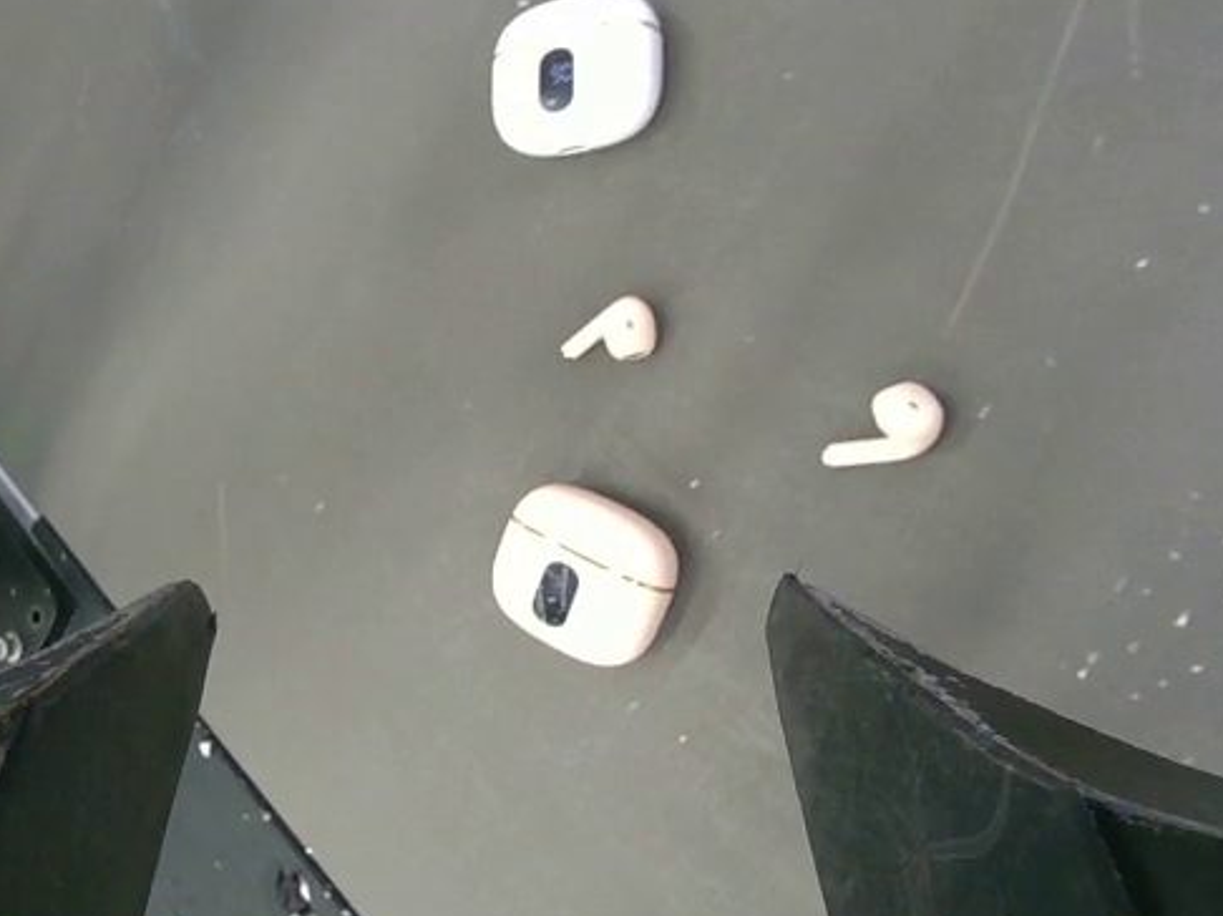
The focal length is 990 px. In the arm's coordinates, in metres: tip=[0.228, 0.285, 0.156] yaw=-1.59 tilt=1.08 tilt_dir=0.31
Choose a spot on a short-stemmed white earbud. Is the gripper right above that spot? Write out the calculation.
Short-stemmed white earbud: pixel (907, 411)
Where the gripper would land: (762, 602)
Offset right in the picture ≈ 0.042 m
Offset up in the picture ≈ 0.048 m
Picture right, in the arm's axes = (cos(yaw), sin(yaw)) = (cos(-1.59), sin(-1.59)) = (-0.019, -1.000)
Picture up, in the arm's axes = (-sin(yaw), cos(yaw)) = (1.000, -0.019)
Move = offset right × picture right + offset up × picture up = 0.042 × (-0.019, -1.000) + 0.048 × (1.000, -0.019) = (0.047, -0.043) m
New position = tip + move = (0.228, 0.285) + (0.047, -0.043) = (0.275, 0.242) m
Length of the move = √(0.047² + (-0.043)²) = 0.064 m
Lined up (within 0.02 m)? 0.064 ≥ 0.02, so no
